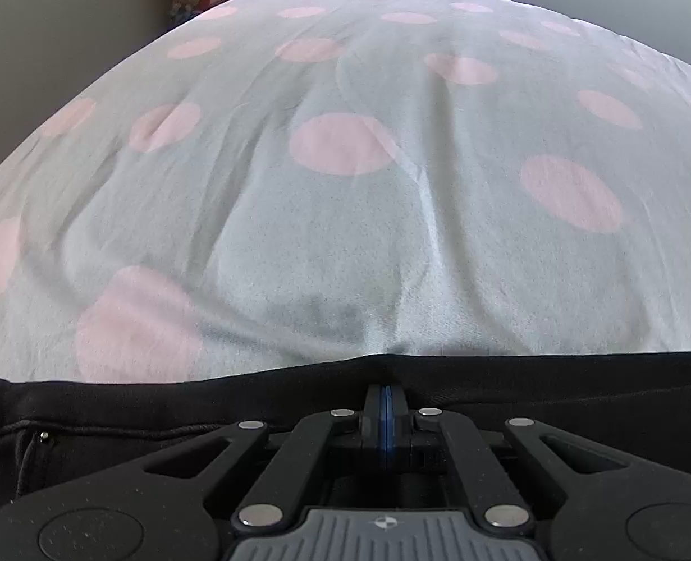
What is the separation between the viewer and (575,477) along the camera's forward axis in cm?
6.2

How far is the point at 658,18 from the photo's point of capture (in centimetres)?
99.5

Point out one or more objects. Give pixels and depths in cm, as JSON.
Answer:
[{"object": "pale bedsheet", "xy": [383, 199], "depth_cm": 22.0}]

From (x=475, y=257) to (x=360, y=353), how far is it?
76 mm

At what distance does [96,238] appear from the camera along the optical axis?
0.209 meters

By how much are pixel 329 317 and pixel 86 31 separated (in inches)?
58.91

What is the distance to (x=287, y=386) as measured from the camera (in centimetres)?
13.9

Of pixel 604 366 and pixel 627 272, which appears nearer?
pixel 604 366

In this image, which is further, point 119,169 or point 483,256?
point 119,169

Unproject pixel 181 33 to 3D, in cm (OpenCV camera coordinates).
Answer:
(-23.8, -34.5, 47.8)

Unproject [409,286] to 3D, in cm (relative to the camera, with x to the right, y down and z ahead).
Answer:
(2.8, 0.3, 18.2)

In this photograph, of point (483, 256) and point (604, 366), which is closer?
point (604, 366)

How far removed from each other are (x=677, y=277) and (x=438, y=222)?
15.1cm

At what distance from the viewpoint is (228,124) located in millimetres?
280

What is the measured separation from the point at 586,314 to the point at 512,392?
2.62 inches

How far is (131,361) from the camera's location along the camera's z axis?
0.527ft

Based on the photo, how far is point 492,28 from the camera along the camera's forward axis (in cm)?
47.3

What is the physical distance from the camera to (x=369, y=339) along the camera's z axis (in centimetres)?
16.6
